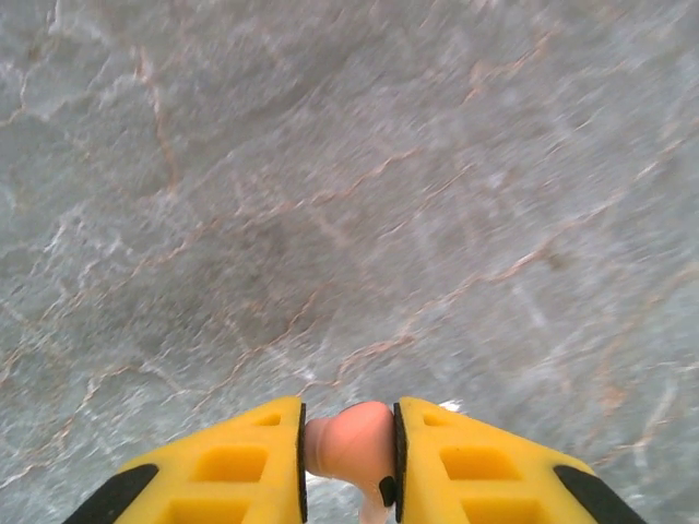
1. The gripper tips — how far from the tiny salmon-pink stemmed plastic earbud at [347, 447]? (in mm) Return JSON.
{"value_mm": 8}
